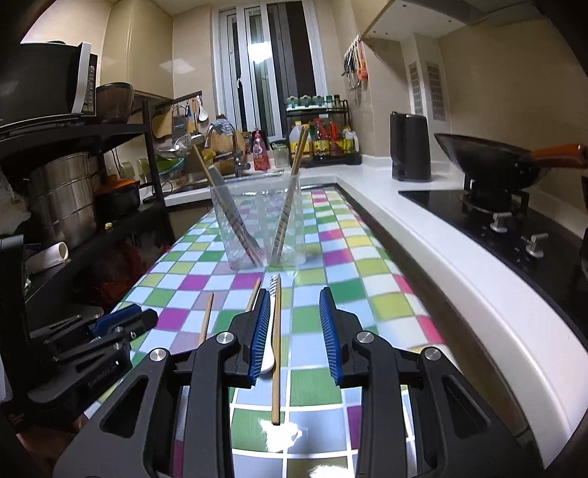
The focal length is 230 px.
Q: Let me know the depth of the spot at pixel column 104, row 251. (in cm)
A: 55.6 cm.
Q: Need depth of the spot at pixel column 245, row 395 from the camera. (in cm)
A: Maybe 17.7 cm.
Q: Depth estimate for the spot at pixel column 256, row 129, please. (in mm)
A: Somewhere near 1319 mm.
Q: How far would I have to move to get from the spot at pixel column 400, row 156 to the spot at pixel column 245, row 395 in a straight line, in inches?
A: About 30.8 in, straight-line.
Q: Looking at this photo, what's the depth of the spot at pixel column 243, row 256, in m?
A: About 0.394 m from the camera.
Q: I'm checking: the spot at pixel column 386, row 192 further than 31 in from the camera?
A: No.
